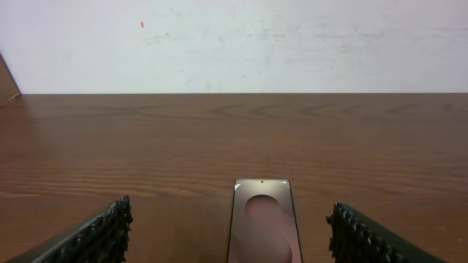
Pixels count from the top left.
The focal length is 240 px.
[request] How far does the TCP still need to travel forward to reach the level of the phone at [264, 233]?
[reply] 4.8 inches in the pointing direction.
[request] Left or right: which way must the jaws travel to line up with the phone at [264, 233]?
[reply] Right, as far as I can tell.
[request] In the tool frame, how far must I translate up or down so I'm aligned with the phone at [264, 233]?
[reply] It's 6.0 inches down.
